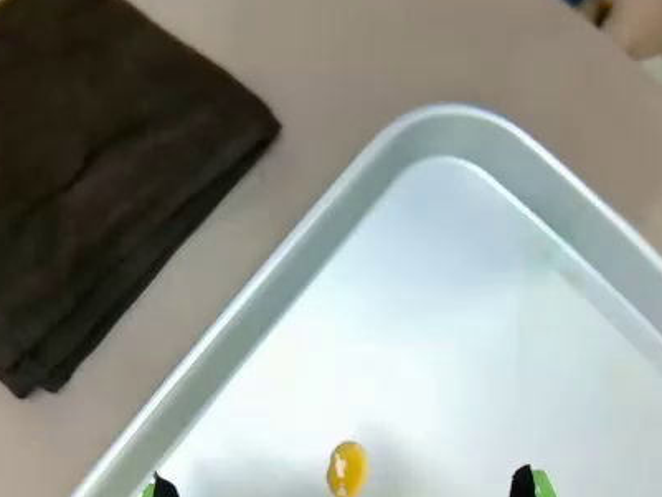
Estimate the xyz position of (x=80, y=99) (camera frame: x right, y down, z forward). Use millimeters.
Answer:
(-116, -71, 260)

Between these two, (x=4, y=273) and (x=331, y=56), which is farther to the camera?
(x=331, y=56)

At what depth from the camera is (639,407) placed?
264 mm

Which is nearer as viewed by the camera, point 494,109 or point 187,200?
point 187,200

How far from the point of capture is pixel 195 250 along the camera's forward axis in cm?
25.3

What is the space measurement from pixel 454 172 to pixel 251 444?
0.15 meters

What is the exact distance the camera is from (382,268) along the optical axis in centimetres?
26.2

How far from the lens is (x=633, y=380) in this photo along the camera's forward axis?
0.27 metres

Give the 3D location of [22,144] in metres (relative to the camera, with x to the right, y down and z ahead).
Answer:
(-0.139, -0.050, 0.248)

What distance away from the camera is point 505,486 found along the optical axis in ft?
0.80

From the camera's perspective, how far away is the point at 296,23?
0.962 ft

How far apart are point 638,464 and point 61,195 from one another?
0.30 meters

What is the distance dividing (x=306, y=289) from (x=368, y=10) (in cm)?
15.5

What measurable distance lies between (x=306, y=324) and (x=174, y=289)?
0.188ft

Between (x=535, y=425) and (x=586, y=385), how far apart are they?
0.03 metres

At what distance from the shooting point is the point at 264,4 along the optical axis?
29.4cm

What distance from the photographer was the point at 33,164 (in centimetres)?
24.6

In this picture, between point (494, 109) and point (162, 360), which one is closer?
point (162, 360)

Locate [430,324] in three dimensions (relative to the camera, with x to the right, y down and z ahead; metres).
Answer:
(0.043, 0.033, 0.259)

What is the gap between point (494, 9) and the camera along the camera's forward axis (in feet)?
1.04

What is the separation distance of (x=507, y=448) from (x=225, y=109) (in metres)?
0.20
